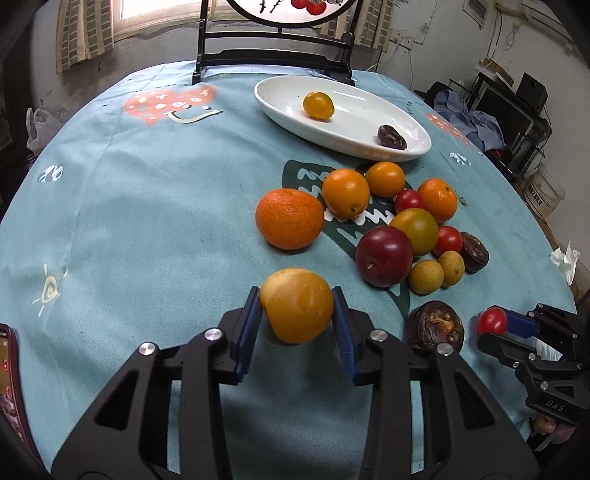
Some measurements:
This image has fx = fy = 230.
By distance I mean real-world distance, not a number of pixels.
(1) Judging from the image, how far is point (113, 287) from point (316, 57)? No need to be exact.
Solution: Around 58 cm, point to point.
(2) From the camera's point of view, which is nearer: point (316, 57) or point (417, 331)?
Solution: Going with point (417, 331).
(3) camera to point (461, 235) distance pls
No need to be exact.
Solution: Maybe 17 cm.
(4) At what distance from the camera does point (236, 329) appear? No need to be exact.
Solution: 8 cm.
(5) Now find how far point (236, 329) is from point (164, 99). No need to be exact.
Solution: Straight line: 36 cm.
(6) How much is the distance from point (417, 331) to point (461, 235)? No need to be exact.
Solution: ~12 cm
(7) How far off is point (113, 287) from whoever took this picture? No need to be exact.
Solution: The depth is 11 cm.
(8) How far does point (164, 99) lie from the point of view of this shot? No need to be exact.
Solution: Depth: 26 cm.
